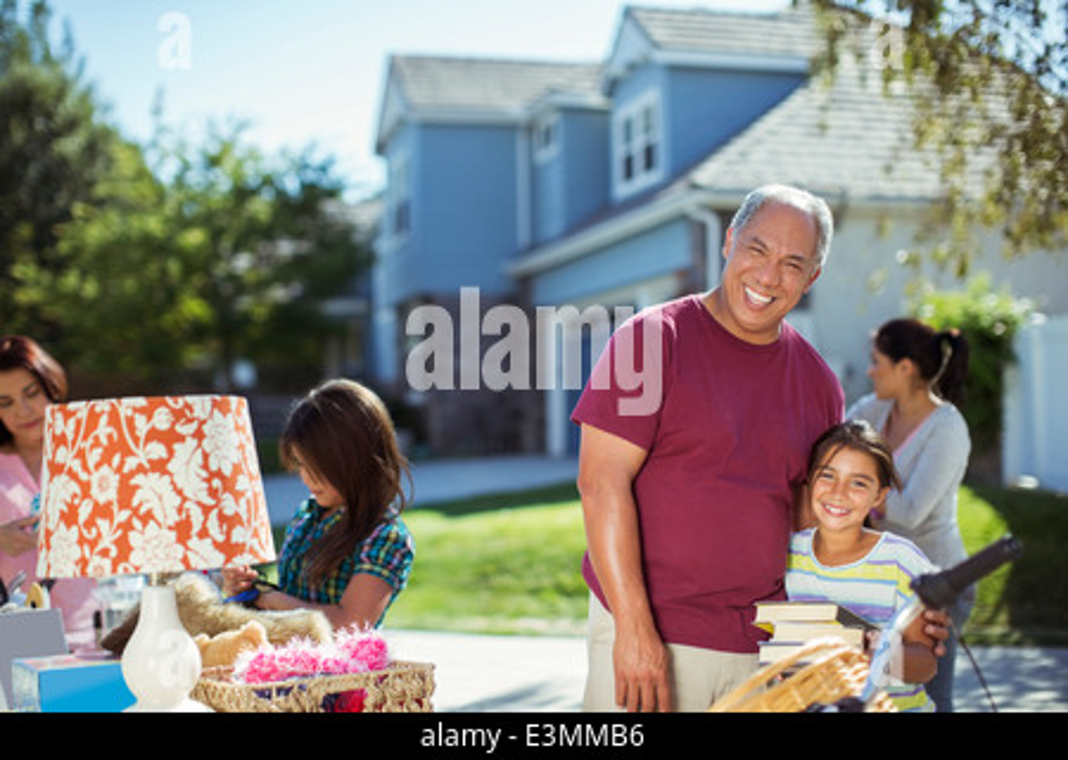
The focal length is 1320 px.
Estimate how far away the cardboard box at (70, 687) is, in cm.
274.8
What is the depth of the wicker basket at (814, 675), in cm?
231.4
